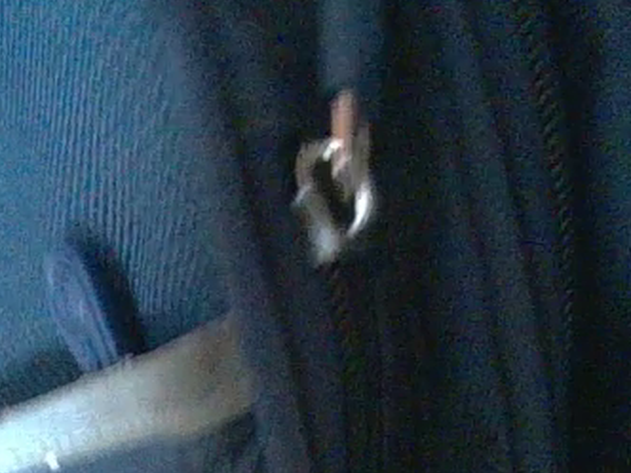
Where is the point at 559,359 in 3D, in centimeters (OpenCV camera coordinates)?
(2.9, 1.5, 9.0)

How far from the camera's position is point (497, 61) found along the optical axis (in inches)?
3.58

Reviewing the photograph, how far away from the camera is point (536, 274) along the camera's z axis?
91mm

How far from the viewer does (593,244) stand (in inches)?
3.71

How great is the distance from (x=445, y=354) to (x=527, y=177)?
0.023 meters

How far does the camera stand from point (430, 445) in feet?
0.301

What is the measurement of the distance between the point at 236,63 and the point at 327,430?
1.69 inches

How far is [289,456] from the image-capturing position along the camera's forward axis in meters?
0.080

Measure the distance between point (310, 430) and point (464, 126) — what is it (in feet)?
0.128

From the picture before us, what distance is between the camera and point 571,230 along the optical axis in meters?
0.093

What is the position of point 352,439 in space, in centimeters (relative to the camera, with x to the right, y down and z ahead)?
(0.4, 2.4, 8.6)

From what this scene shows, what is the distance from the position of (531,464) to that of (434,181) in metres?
0.036

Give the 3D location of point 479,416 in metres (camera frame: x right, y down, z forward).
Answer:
(0.020, 0.022, 0.090)

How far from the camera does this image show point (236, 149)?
3.37 inches

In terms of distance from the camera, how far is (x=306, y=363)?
0.269 feet

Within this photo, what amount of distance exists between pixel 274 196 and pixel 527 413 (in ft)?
0.129

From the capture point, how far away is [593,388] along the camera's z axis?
0.096 meters
